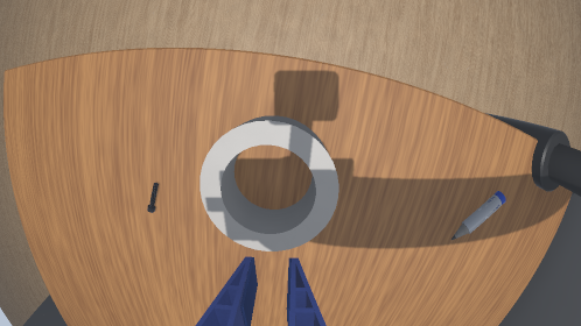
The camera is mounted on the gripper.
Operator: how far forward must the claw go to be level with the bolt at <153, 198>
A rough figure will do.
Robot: 14 centimetres
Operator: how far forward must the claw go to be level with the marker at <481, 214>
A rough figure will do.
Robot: 14 centimetres
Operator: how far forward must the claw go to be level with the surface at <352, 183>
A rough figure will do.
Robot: 15 centimetres
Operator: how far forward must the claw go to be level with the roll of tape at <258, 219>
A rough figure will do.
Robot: 12 centimetres
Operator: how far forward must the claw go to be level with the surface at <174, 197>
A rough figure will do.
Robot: 15 centimetres
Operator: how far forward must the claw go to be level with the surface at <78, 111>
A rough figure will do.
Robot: 15 centimetres
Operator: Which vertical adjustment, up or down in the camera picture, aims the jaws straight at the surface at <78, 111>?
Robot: up
